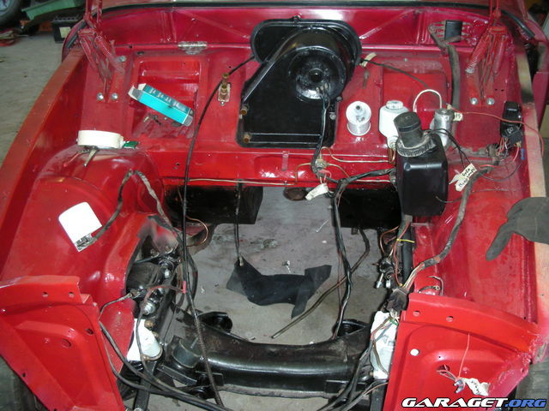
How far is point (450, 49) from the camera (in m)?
1.538
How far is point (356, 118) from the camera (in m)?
1.461
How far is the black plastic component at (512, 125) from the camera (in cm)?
146.0
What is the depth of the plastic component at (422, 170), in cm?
138.0
